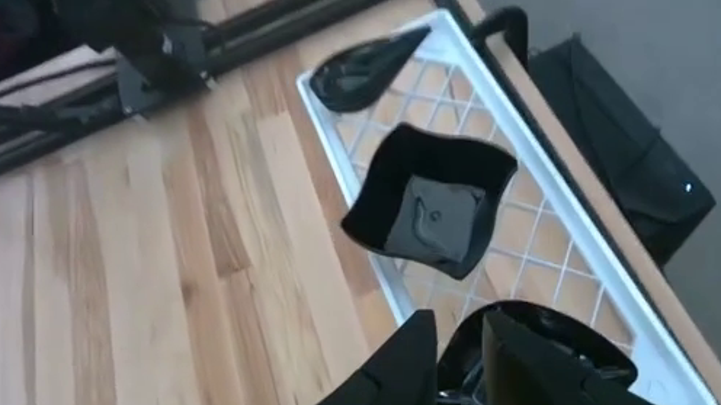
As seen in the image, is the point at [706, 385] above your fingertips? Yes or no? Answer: No.
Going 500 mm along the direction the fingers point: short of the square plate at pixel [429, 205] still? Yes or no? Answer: No
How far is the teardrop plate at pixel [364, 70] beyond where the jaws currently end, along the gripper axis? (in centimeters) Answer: 29.3 cm in the pointing direction.
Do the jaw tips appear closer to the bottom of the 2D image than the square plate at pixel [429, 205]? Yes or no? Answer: Yes.
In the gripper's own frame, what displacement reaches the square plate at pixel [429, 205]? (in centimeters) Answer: The TCP reaches the square plate at pixel [429, 205] after a tool-frame translation of 0.1 cm to the left, 3.0 cm down and 21.7 cm forward.
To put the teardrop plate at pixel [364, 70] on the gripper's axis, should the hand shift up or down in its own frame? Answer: In the gripper's own frame, pointing straight at the teardrop plate at pixel [364, 70] requires the gripper to move up.
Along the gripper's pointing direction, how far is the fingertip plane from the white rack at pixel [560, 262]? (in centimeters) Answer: The white rack at pixel [560, 262] is 19.0 cm ahead.
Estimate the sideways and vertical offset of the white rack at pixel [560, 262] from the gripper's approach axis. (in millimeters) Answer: The in-plane displacement from the gripper axis to the white rack at pixel [560, 262] amounts to 84 mm to the right and 61 mm down.
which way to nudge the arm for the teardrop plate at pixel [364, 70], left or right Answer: The answer is left.
